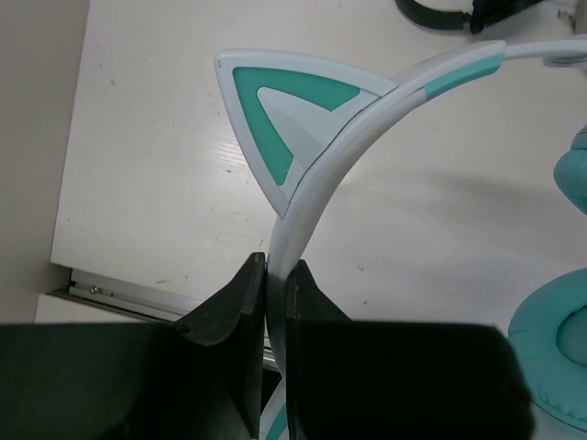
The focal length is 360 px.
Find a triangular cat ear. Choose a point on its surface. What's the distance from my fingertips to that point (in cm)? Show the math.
Where the fingertips would meet: pixel (278, 263), depth ≈ 14.9 cm
Triangular cat ear: pixel (290, 103), depth ≈ 11.0 cm
Forward = object depth - fingertip depth = 11.0 - 14.9 = -3.9 cm
Right of the fingertips ≈ 0.5 cm
Down from the fingertips ≈ -5.3 cm
Distance = √(forward² + right² + down²) = √((-3.9)² + 0.5² + (-5.3)²) = 6.6 cm
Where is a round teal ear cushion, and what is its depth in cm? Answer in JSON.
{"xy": [555, 379], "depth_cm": 14.9}
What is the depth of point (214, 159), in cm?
42.7
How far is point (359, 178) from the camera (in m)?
0.41
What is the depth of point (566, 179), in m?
0.14
